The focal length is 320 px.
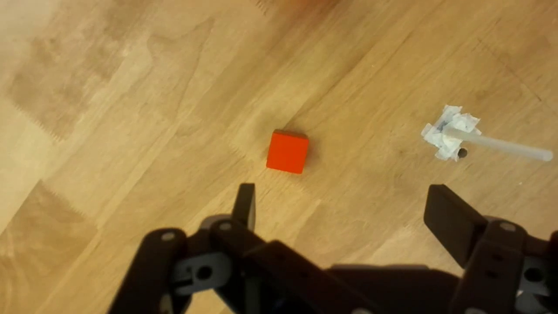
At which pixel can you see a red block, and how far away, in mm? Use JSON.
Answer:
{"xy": [287, 152], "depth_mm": 279}

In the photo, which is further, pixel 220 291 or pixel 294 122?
pixel 294 122

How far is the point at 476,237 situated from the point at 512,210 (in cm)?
24.6

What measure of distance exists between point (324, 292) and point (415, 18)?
280 millimetres

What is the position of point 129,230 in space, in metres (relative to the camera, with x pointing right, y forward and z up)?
(-0.156, 0.331, -0.074)

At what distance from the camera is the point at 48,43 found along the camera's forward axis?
0.298 metres

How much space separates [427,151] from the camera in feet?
1.001

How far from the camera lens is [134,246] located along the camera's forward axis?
0.334m

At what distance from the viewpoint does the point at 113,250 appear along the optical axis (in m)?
0.335

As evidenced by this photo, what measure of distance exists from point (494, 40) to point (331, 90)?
0.488 feet

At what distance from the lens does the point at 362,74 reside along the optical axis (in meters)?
0.293

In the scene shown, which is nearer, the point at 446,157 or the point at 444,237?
the point at 444,237

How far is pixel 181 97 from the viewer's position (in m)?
0.303

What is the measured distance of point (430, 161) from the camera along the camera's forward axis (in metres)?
0.307

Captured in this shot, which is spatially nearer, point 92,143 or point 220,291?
point 220,291

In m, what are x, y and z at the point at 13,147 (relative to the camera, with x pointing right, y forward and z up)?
(-0.265, 0.318, 0.011)

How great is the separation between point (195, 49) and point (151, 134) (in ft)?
0.301

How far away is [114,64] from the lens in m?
0.299
